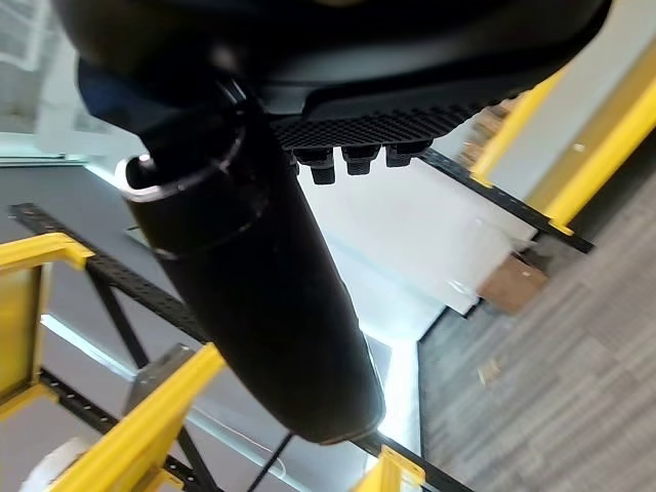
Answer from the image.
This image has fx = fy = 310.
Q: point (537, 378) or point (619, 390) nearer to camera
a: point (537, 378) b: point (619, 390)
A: b: point (619, 390)
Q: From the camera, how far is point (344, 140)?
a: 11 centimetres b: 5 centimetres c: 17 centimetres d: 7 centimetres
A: d: 7 centimetres
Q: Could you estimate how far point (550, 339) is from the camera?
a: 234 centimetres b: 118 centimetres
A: b: 118 centimetres
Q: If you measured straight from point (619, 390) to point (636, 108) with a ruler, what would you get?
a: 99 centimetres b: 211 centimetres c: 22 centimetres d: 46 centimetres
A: a: 99 centimetres
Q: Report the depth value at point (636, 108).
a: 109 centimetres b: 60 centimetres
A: a: 109 centimetres
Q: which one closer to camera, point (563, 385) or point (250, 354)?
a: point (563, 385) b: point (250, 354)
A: b: point (250, 354)
